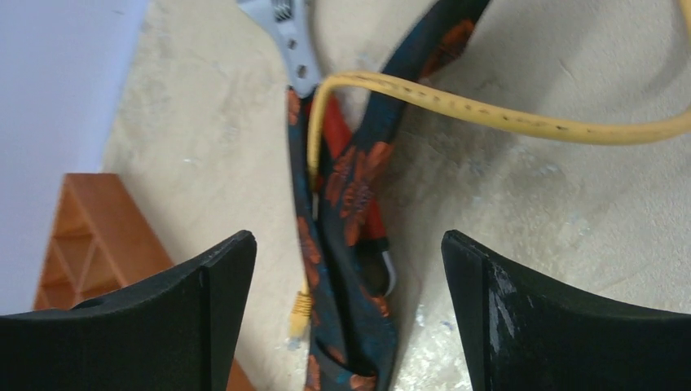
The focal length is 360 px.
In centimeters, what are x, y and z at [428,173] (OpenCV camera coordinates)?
(4.3, -1.5, 19.8)

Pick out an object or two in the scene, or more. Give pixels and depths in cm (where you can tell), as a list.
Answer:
- yellow cord (505, 113)
- wrench (289, 40): 23.4 cm

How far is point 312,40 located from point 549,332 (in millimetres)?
223

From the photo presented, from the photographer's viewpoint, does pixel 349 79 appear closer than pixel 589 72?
Yes

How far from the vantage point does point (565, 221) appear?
0.536 ft

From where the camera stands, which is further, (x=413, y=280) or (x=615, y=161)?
(x=413, y=280)

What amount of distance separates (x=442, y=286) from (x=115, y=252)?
0.294m

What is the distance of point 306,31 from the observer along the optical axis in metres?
0.228

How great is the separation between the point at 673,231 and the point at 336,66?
0.191 meters

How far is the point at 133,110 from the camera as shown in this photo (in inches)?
14.71

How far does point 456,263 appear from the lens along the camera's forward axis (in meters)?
0.133

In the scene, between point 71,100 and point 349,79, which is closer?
point 349,79

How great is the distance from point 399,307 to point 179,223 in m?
0.233

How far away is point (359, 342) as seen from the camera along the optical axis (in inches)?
8.48

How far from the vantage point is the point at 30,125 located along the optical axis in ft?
1.254

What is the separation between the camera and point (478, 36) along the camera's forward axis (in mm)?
179

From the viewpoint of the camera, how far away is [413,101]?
0.352ft

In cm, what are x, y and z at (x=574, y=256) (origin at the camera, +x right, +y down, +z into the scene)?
(10.3, 2.5, 16.2)
